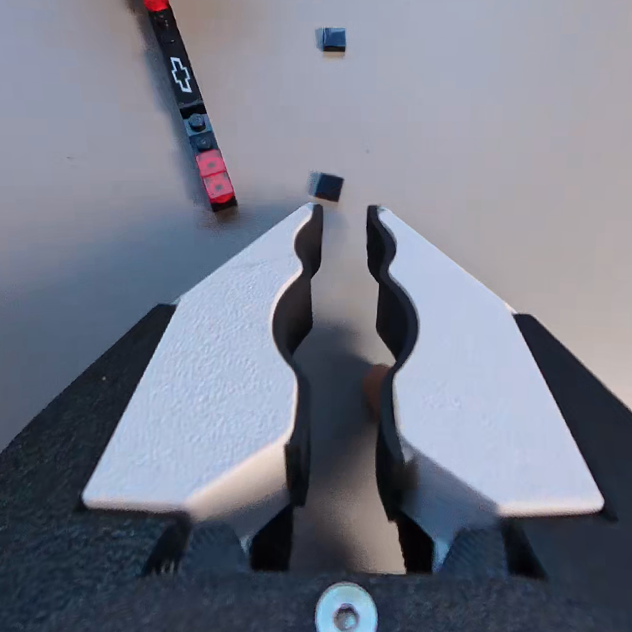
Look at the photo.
Along the viewing direction, how far away is the point at (533, 7)? (Unit: inches)
Approx. 7.0 inches.
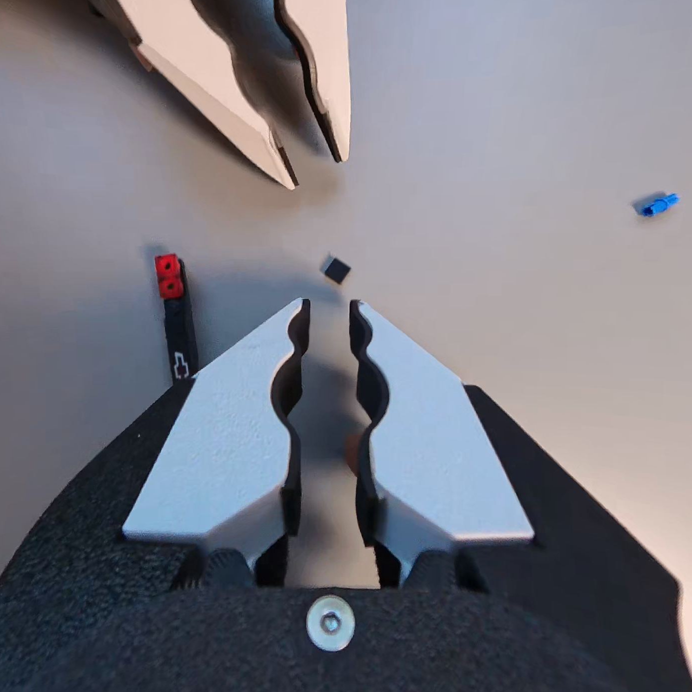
Along the viewing direction, how far away is the point at (137, 380)? (Unit: inches)
Approx. 6.0 inches.
